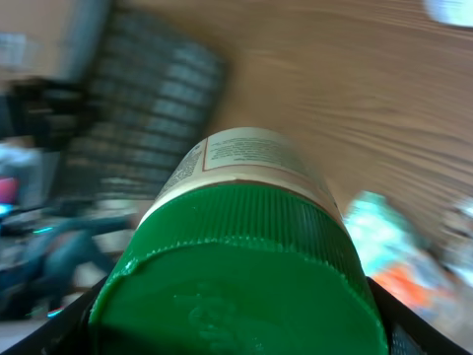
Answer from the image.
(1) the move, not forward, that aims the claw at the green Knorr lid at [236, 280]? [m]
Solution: left: 0.001; up: 0.028
